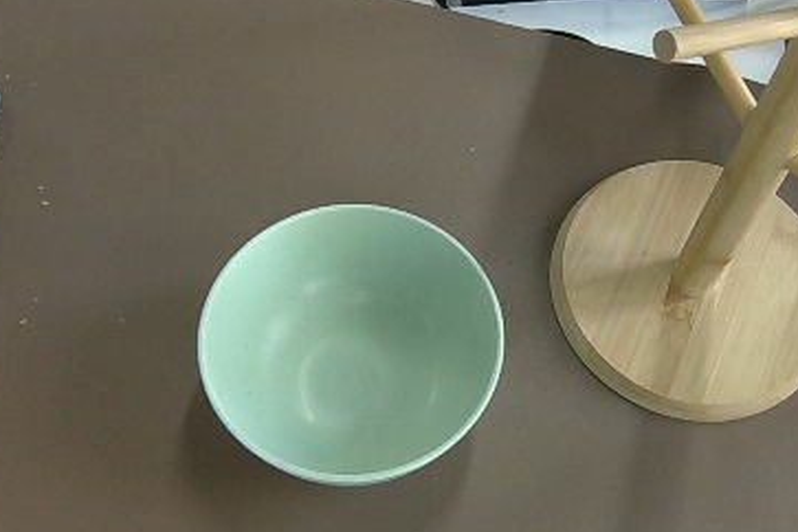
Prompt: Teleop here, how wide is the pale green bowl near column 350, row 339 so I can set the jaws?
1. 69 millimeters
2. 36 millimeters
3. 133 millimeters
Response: 3

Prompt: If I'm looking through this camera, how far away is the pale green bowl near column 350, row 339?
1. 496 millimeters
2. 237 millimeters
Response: 1

